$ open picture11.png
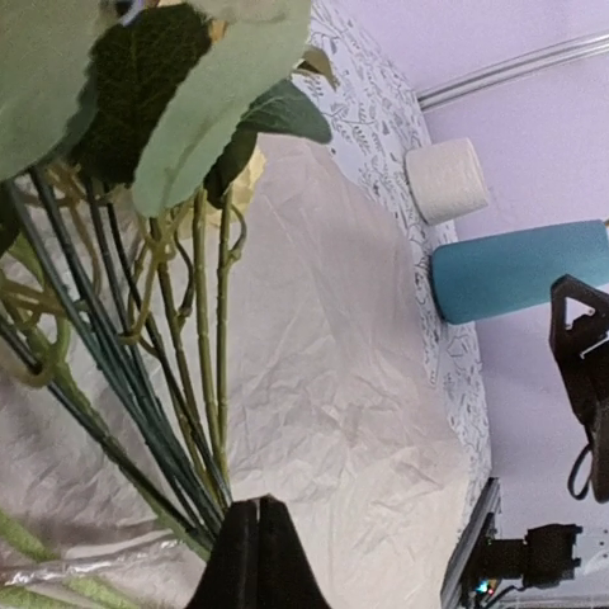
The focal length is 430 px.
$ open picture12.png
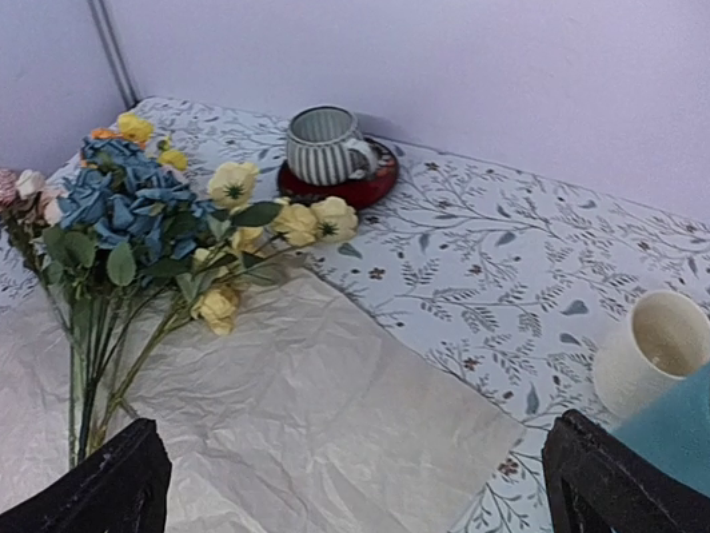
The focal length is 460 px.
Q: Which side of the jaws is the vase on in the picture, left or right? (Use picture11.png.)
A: right
